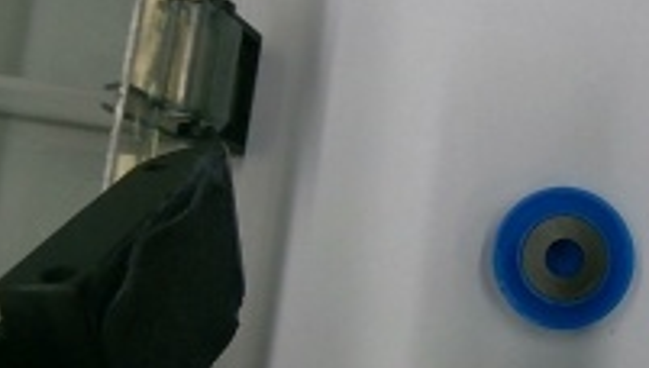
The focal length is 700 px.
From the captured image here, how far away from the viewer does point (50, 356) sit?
0.070 metres

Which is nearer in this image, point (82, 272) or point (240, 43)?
point (82, 272)

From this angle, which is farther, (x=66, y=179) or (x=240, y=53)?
(x=66, y=179)

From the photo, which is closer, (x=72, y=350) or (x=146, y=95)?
(x=72, y=350)

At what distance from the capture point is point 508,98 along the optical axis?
5.92 inches

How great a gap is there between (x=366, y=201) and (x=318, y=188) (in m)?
0.011

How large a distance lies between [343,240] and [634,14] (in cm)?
8.1

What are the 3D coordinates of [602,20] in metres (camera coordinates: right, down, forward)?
(0.061, -0.036, 0.148)

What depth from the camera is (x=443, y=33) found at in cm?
15.5

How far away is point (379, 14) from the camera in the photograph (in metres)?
0.158

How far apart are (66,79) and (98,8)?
0.017 meters

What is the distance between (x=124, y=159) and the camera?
0.125 metres

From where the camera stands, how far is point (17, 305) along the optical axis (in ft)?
0.225

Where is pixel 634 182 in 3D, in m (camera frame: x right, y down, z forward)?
(0.067, -0.001, 0.143)

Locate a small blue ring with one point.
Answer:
(563,256)

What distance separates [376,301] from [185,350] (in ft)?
0.243

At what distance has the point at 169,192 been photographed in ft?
0.280

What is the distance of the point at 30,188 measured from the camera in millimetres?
169
